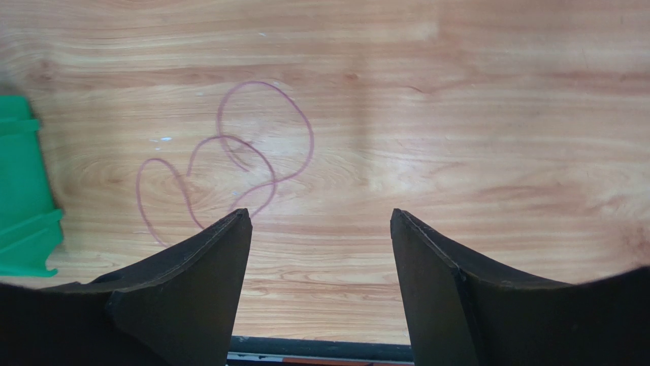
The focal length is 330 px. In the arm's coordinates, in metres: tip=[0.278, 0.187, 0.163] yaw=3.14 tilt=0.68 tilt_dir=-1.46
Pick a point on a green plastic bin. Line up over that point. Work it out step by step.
Green plastic bin: at (30, 216)
Spot straight below the gripper: (337, 168)
Offset right in the image ~ -0.280 m
Offset up in the image ~ -0.040 m
Image right, in the arm's axes = (cos(yaw), sin(yaw)) = (cos(3.14), sin(3.14)) = (-1.000, 0.002)
Image up, in the arm's axes = (-sin(yaw), cos(yaw)) = (-0.002, -1.000)
Move = offset right * image right + offset up * image up = -0.280 * (-1.000, 0.002) + (-0.040) * (-0.002, -1.000) = (0.280, 0.039) m
Goal = tip + move = (0.278, 0.187) + (0.280, 0.039) = (0.558, 0.226) m
Length of the move = sqrt(0.280**2 + 0.039**2) = 0.283 m
Lined up before the move (within 0.02 m)? 0.283 >= 0.02, so no
